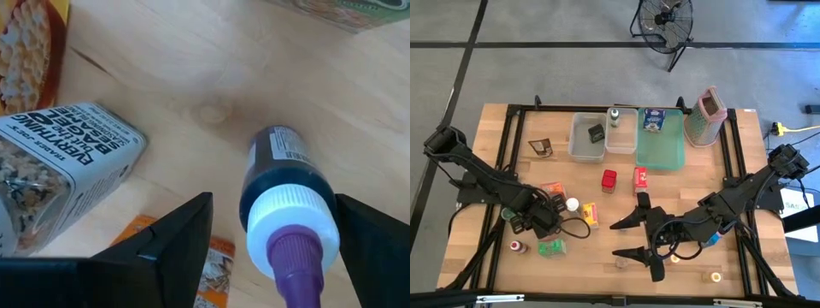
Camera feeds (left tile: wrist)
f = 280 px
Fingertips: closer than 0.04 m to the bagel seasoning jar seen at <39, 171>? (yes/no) no
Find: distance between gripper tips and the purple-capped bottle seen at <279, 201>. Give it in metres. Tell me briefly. 0.032 m away.
